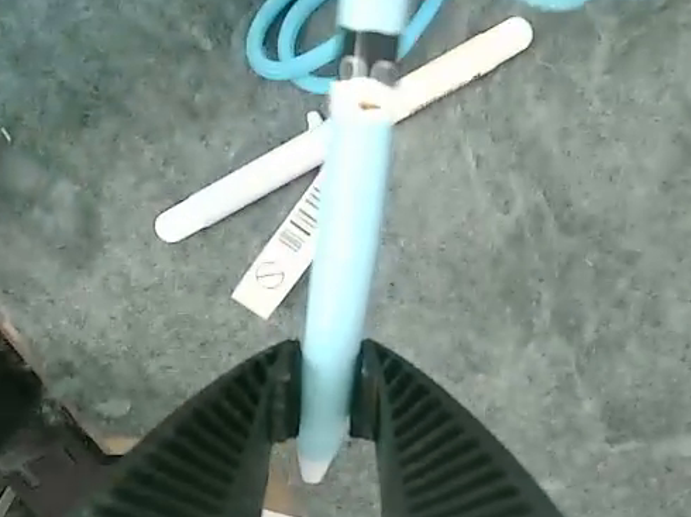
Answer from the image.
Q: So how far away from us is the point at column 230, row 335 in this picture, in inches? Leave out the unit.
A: 9.6
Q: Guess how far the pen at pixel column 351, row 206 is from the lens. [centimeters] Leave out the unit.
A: 11.0
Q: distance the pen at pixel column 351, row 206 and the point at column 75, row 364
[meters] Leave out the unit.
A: 0.178
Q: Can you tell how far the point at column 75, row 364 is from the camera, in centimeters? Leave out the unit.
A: 24.7
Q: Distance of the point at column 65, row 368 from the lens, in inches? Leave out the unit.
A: 9.7
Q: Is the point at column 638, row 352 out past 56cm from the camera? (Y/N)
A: N
